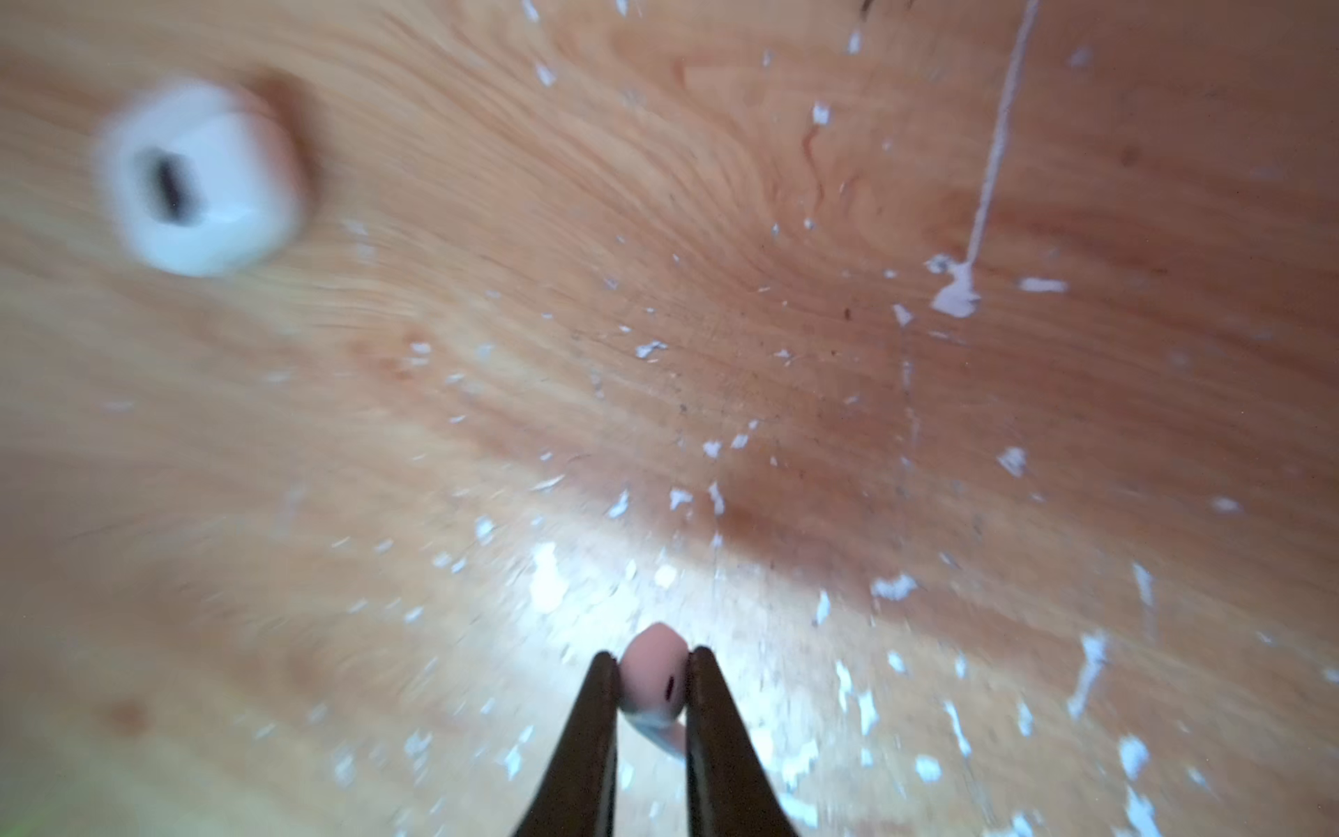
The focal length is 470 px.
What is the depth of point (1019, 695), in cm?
12.9
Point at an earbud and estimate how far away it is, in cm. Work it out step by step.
Location: (653, 667)
Endpoints: (651, 740), (654, 623)
Size in pixels = √((654 − 651)² + (740 − 623)²) = 117 px
True size ≈ 2.4 cm
Depth = focal length × true size ÷ size in pixels = 470 × 2.4 ÷ 117 = 9.6 cm
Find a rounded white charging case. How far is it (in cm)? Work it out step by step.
Location: (197, 161)
Endpoints: (112, 215), (291, 140)
Size in pixels = √((291 − 112)² + (215 − 140)²) = 194 px
True size ≈ 5.5 cm
Depth = focal length × true size ÷ size in pixels = 470 × 5.5 ÷ 194 = 13.3 cm
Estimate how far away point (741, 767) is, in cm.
6.4
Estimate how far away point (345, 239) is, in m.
0.151
